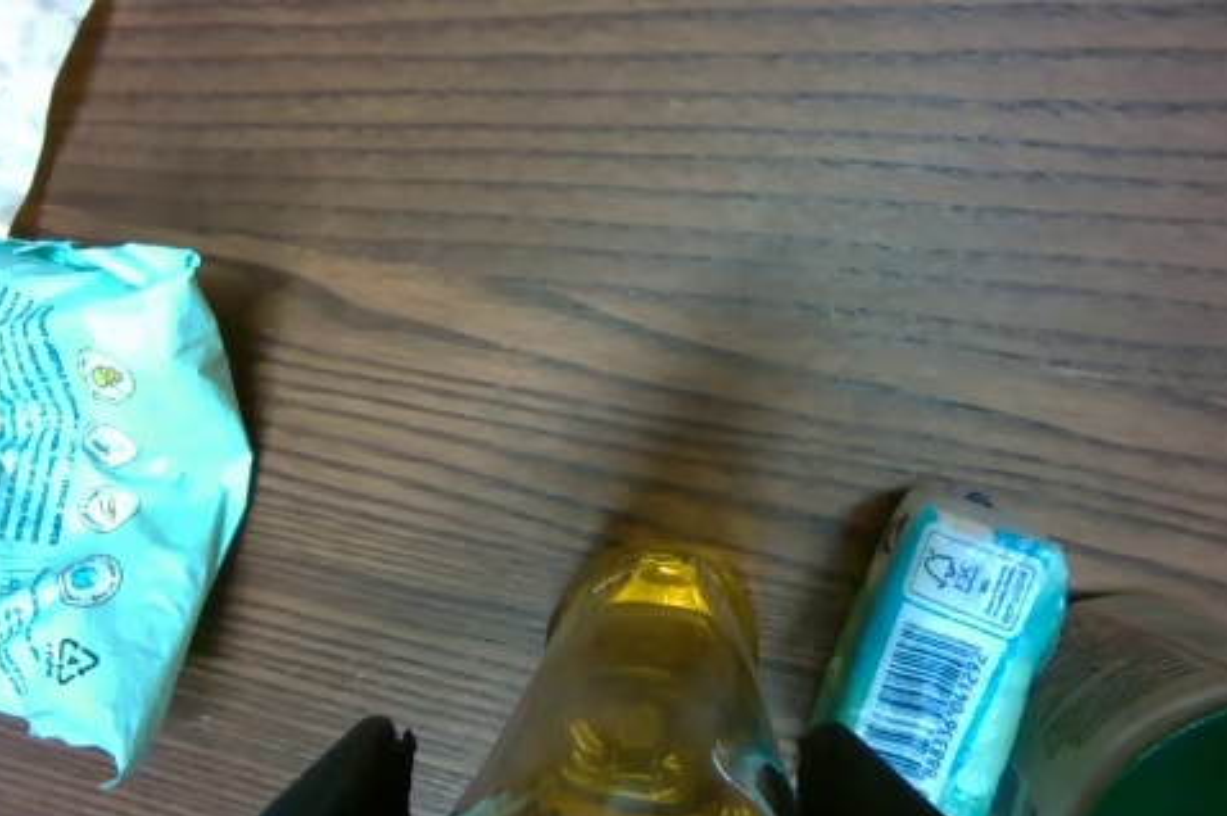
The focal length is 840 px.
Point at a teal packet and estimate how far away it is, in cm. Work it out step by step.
Position in the image: (68, 437)
Edges: (58, 738), (75, 248)
Apparent size = sqrt((75 - 58)^2 + (738 - 248)^2) = 490 px
Actual size: about 10.6 cm
Depth = focal length * actual size / apparent size = 840 * 10.6 / 490 = 18.2 cm
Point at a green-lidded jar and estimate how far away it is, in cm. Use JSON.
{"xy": [1225, 791], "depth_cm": 10.2}
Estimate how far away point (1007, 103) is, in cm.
17.1
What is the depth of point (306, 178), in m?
0.193
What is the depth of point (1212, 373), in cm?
16.9
